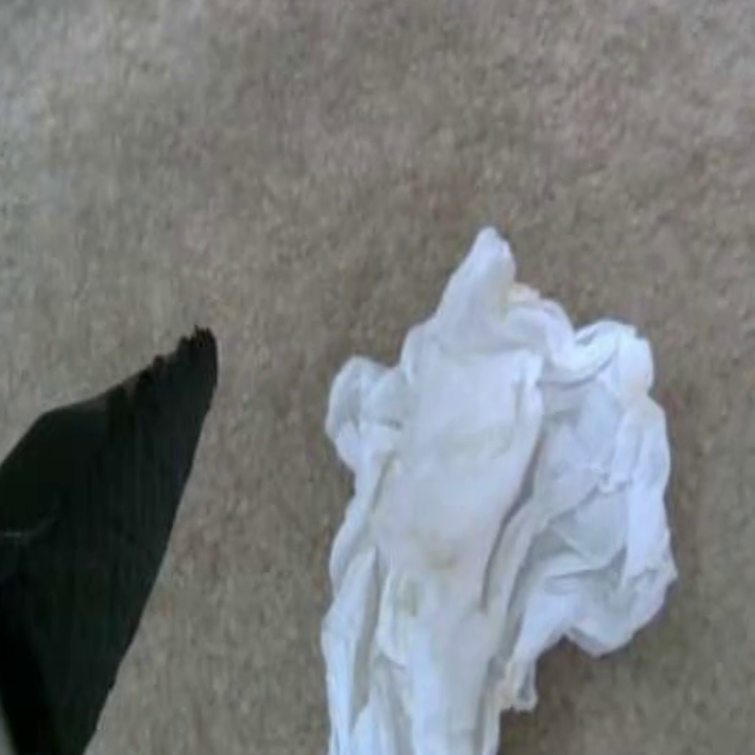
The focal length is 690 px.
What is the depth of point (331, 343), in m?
0.208
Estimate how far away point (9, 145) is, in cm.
26.4
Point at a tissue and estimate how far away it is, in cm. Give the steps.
Position in the image: (499, 485)
Endpoints: (344, 514), (668, 517)
Apparent size = √((668 − 344)² + (517 − 514)²) = 324 px
Actual size ≈ 7.8 cm
Depth = focal length × actual size / apparent size = 690 × 7.8 / 324 = 16.6 cm
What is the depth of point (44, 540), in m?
0.074
